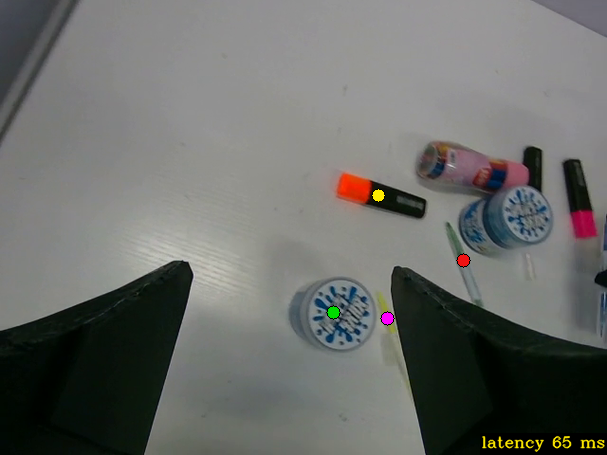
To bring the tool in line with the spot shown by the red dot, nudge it right.
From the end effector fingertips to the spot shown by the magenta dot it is 0.273 metres.
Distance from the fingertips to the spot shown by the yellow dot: 0.273 metres.
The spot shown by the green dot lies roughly 0.175 metres from the fingertips.
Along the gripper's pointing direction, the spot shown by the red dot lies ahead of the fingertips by 0.165 metres.
